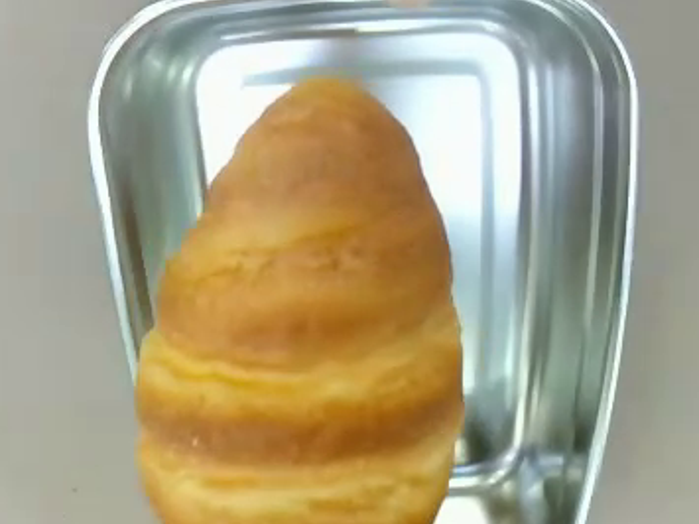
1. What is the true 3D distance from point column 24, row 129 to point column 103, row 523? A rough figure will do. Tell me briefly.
Roughly 16 cm.
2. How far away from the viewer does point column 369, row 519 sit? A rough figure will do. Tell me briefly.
10 cm from the camera.
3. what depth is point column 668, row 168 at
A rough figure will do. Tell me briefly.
That's 21 cm.
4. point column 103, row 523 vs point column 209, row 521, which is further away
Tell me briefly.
Point column 103, row 523 is the more distant one.
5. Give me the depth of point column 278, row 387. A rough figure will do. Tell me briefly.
About 10 cm from the camera.
